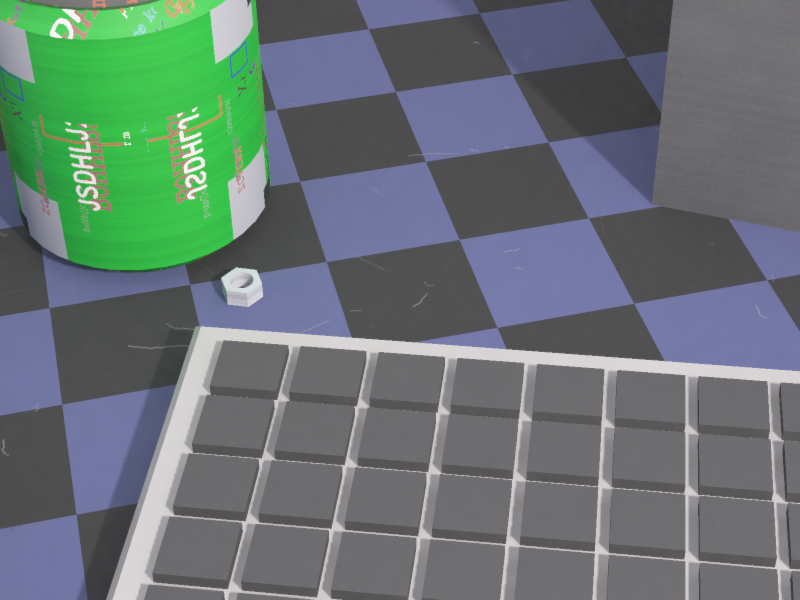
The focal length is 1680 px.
distance the nut at pixel <239, 281> and the point at <191, 33>
1. 2.9 in 2. 5.9 in 3. 4.1 in 4. 8.5 in
1.
Less than 11 in between the lens and the nut at pixel <239, 281>?
1. Yes 2. No
2.
What's the depth to the point at <165, 125>?
1. 7.7 in 2. 35.0 in 3. 16.4 in
3.
If you measured from the camera, how much farther would the point at <467, 309> be than the point at <795, 442>?
1. 1.3 in 2. 2.4 in
2.
Need depth of the point at <702, 392> from the camera.
1. 27.8 in 2. 15.4 in
2.
What depth does the camera see the point at <544, 382> at?
1. 59.1 in 2. 15.5 in 3. 24.2 in 4. 37.8 in
2.
